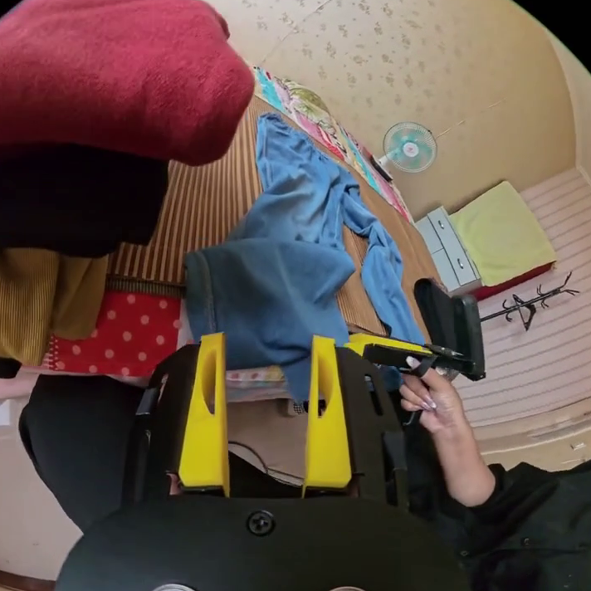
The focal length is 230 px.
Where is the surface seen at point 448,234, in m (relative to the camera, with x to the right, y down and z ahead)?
(1.593, -0.691, 2.164)

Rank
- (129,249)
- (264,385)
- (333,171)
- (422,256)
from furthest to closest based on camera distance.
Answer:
(422,256), (333,171), (264,385), (129,249)

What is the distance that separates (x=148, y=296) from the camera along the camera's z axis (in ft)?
0.649

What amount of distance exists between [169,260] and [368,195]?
0.978 meters

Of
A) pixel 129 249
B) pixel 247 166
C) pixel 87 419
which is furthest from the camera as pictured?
pixel 247 166

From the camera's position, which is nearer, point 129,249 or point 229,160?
point 129,249

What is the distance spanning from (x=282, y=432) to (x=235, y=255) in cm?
92.3

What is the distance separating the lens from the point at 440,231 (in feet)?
7.323

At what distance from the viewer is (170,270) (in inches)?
8.73

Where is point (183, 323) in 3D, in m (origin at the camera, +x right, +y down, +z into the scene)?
(-0.112, 0.025, 0.216)

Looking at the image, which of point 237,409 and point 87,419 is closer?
point 87,419

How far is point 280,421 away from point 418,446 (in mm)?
646

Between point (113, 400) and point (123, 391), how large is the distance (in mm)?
15

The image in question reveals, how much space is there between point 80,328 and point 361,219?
0.683 meters

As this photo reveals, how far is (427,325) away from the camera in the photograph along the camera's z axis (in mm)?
798

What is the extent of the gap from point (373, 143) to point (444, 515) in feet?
7.253

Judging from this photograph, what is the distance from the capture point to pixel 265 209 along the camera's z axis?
36.6 centimetres

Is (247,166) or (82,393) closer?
(82,393)

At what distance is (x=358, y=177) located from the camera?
1.038 metres

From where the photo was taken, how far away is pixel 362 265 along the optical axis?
0.570m

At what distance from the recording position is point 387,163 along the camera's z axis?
1.670 m

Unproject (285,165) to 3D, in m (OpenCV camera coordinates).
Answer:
(-0.018, -0.302, 0.506)

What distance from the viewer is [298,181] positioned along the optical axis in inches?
19.99
